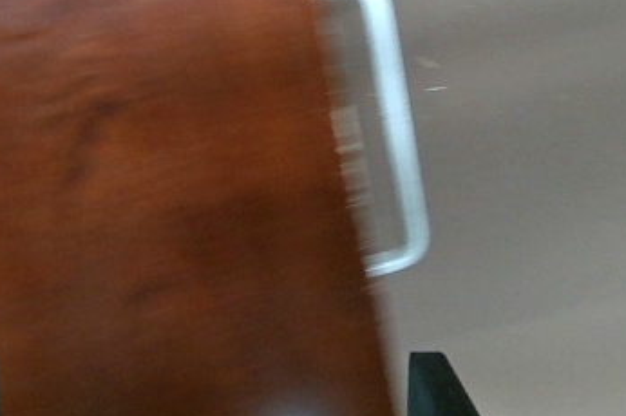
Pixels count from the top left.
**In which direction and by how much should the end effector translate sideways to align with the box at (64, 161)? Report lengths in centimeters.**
Maybe 7.1 centimeters to the left.

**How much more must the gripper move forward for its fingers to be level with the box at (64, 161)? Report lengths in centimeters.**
14.5 centimeters ahead.

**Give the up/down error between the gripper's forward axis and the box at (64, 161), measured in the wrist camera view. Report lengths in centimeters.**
2.9 centimeters up in the wrist view.

